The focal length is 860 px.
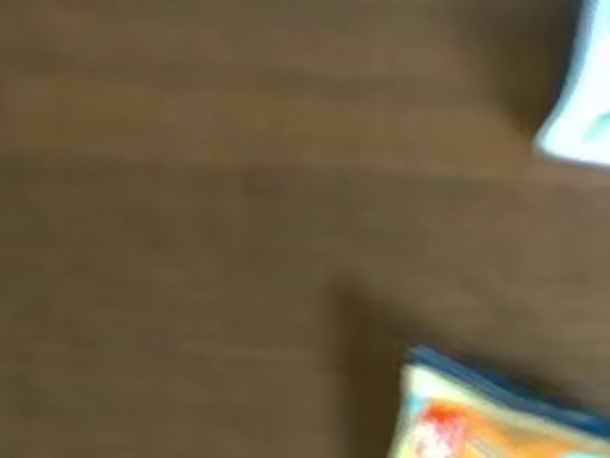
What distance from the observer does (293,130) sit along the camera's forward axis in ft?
1.295

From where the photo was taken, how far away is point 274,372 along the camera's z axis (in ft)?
1.227

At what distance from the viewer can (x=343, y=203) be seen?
0.389 m

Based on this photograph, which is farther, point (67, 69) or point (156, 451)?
point (67, 69)

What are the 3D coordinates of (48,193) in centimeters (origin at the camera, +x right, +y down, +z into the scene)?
(-11.7, -1.6, 38.6)

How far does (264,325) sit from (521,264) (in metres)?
0.118

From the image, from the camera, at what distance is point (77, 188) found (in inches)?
15.21

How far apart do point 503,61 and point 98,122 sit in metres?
0.188

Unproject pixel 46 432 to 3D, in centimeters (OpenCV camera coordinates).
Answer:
(-11.4, 9.0, 36.5)

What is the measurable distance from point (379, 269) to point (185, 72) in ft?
0.417

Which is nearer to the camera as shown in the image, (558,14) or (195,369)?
(195,369)

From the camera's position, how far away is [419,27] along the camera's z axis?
406mm

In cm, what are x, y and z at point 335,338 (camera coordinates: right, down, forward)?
(1.3, 4.9, 37.8)

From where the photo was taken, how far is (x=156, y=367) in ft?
1.222

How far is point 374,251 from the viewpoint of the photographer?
38.6cm

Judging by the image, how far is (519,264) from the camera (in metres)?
0.387

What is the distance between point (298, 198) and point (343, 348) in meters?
0.070

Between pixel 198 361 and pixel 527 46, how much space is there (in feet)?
0.684

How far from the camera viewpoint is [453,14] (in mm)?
407

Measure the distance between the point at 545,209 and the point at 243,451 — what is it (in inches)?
6.83

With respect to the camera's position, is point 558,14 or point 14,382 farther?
point 558,14
